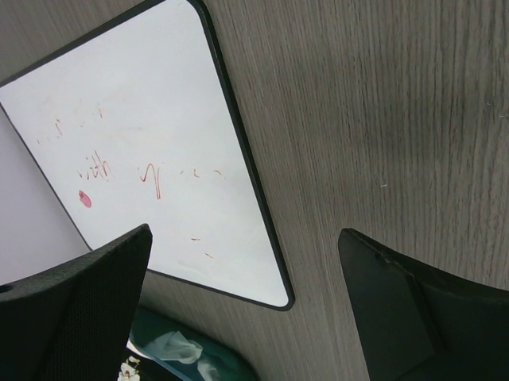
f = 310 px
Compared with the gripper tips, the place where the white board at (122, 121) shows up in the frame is higher.
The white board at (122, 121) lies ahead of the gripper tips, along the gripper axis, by 17.0cm.
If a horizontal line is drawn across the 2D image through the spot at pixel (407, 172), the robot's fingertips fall below it.
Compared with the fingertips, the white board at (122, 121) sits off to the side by 12.6cm to the left.
